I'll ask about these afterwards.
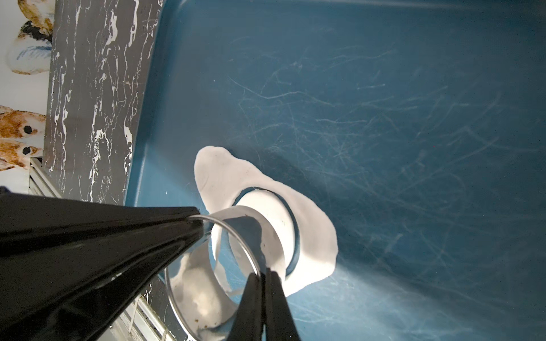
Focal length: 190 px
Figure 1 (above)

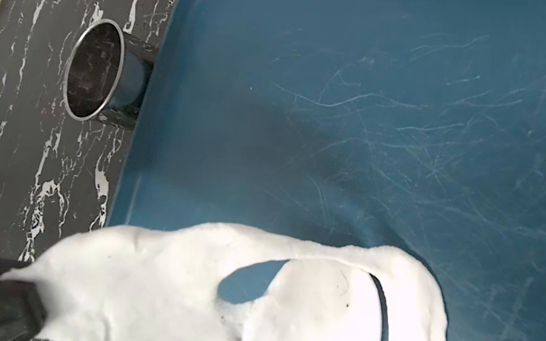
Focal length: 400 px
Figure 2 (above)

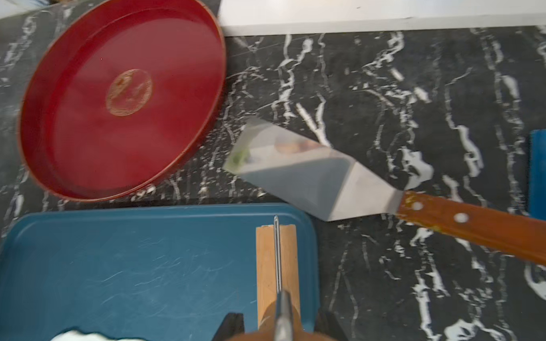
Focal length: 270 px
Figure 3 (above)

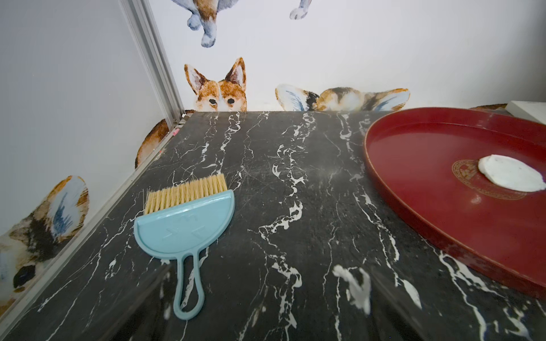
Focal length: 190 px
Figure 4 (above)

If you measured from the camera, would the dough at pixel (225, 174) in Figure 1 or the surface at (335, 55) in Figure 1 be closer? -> The surface at (335, 55) in Figure 1
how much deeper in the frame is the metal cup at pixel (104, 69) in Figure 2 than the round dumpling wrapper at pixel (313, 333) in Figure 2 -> About 14.2 cm
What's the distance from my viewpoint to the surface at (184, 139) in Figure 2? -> About 27.7 cm
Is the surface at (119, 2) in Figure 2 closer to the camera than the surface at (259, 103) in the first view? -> No
